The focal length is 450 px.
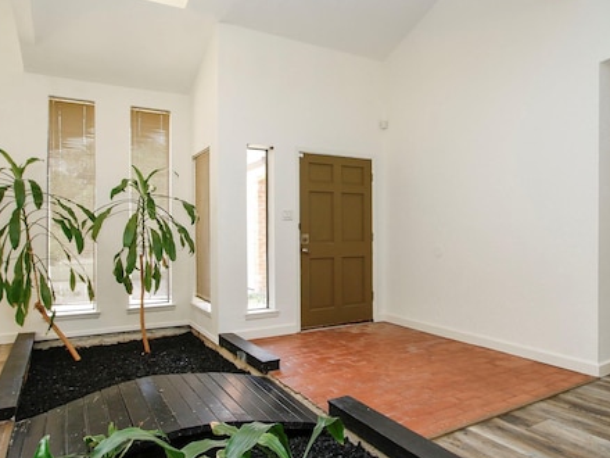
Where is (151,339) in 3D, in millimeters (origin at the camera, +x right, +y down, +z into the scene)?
(-1703, 1236, 5206)

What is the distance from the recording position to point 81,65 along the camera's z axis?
5.09m

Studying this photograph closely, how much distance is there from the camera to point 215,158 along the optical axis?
15.9ft

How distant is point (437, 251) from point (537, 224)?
1.26 metres

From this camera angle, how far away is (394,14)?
5.03m

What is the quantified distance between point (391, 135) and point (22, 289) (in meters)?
4.26

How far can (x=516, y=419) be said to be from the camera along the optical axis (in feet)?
9.02

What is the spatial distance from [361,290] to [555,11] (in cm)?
356

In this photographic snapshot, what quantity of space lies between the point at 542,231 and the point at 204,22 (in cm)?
389

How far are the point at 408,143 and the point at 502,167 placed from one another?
1.42 meters

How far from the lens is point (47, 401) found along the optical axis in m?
3.45

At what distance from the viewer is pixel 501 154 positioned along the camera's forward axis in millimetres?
4249

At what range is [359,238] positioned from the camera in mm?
5681

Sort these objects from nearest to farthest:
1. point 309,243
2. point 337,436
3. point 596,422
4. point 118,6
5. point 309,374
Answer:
point 337,436 → point 596,422 → point 309,374 → point 118,6 → point 309,243

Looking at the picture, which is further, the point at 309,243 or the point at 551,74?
the point at 309,243

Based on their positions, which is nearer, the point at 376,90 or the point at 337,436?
the point at 337,436

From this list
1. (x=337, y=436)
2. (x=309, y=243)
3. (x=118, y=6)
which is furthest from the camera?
(x=309, y=243)

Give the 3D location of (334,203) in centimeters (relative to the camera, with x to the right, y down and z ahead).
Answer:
(37, -31, 548)

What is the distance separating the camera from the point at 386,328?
5.40m

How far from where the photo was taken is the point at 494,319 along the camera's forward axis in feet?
14.1

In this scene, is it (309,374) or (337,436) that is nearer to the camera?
(337,436)

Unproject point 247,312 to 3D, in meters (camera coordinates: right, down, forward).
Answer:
(-0.60, 0.90, 4.90)

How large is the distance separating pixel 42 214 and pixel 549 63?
5.33m
